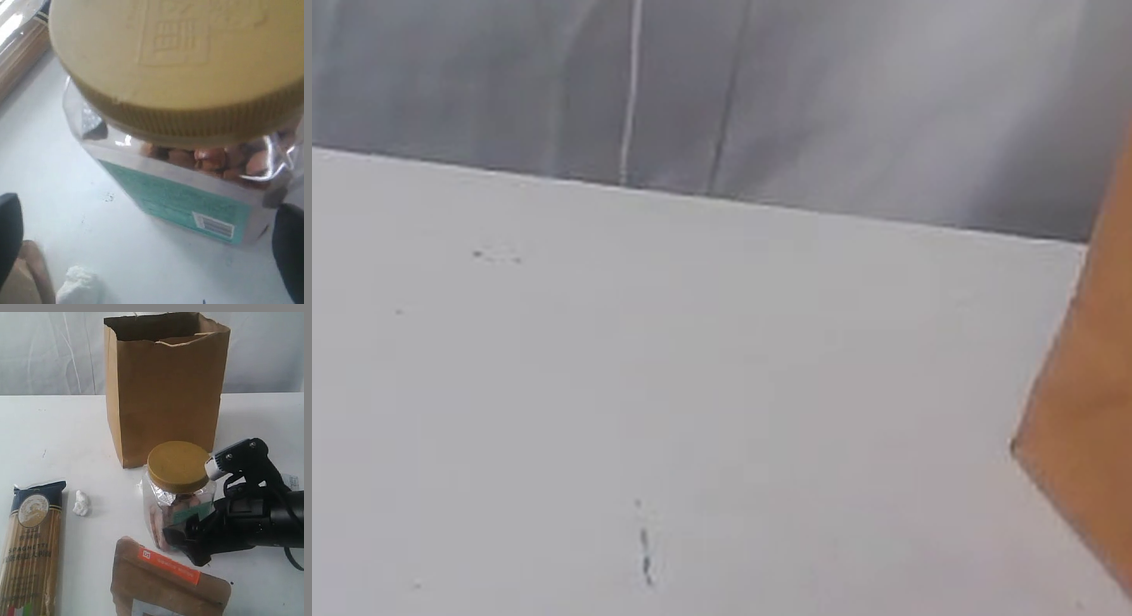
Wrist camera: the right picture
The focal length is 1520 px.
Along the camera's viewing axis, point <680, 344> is 24.3 inches out.
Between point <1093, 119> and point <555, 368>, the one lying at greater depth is point <1093, 119>.
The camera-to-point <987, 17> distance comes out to 31.0 inches.
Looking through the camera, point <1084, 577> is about 20.9 inches away.
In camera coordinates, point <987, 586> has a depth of 20.3 inches.
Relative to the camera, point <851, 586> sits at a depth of 19.8 inches.
